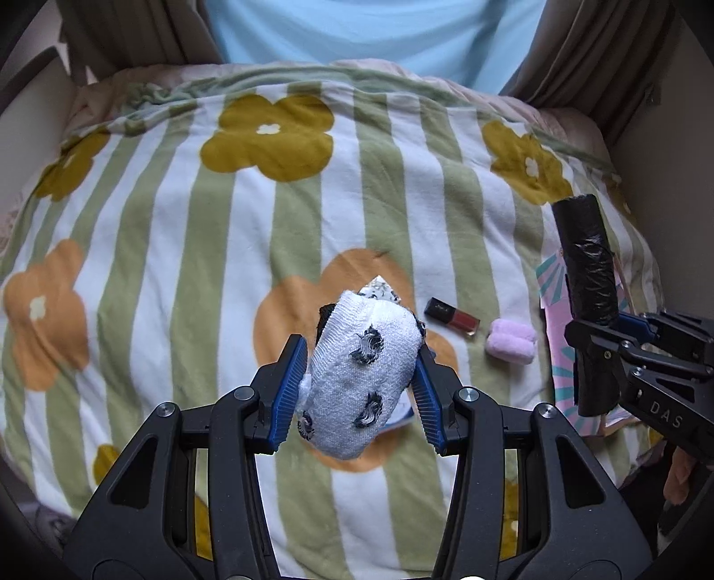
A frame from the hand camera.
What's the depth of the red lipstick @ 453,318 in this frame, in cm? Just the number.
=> 37.1
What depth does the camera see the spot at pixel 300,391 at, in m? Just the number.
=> 0.096
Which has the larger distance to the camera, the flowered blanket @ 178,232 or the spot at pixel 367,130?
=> spot at pixel 367,130
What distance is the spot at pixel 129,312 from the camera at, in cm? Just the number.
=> 28.8
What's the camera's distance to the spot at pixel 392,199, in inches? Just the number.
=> 16.9
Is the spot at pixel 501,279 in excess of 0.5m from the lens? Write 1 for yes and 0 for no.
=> 0
